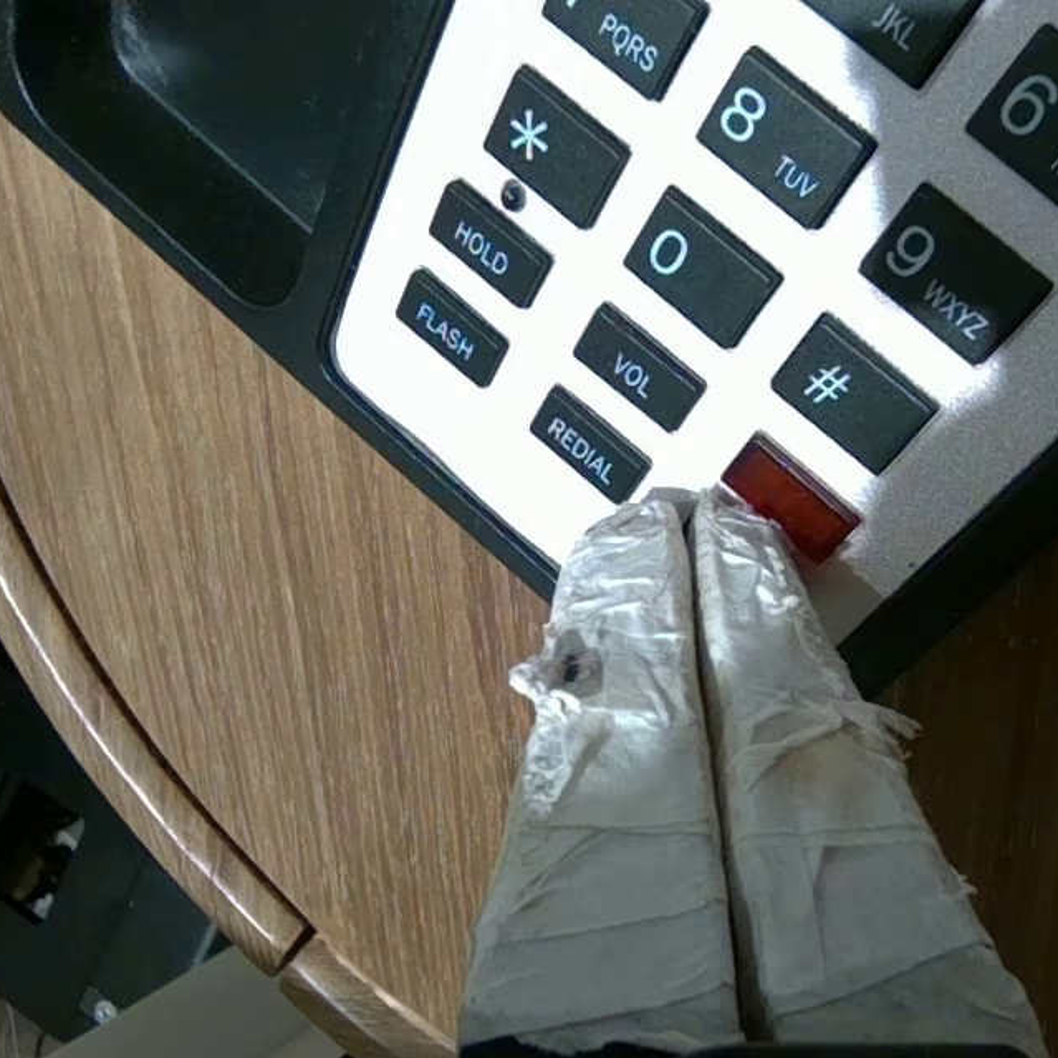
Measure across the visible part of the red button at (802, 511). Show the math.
Physical size ≈ 1.5 cm
Opposite edges: (738, 452), (840, 547)
Size in the image = sqrt((840 - 738)^2 + (547 - 452)^2) = 139 px
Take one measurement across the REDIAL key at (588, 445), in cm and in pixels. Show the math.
Physical size ≈ 1.5 cm
Opposite edges: (541, 405), (636, 486)
Size in the image = sqrt((636 - 541)^2 + (486 - 405)^2) = 125 px
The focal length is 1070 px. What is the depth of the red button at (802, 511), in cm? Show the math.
Depth = focal length * physical size / size in the image = 1070 * 1.5 / 139 = 11.5 cm
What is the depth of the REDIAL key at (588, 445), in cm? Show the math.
Depth = focal length * physical size / size in the image = 1070 * 1.5 / 125 = 12.8 cm
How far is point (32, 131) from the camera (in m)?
0.15
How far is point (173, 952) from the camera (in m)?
0.49
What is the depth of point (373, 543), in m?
0.19
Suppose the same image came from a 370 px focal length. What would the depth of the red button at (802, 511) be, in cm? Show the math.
Depth = focal length * physical size / size in the image = 370 * 1.5 / 139 = 4.0 cm
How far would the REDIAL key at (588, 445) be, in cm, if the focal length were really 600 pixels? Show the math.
Depth = focal length * physical size / size in the image = 600 * 1.5 / 125 = 7.2 cm
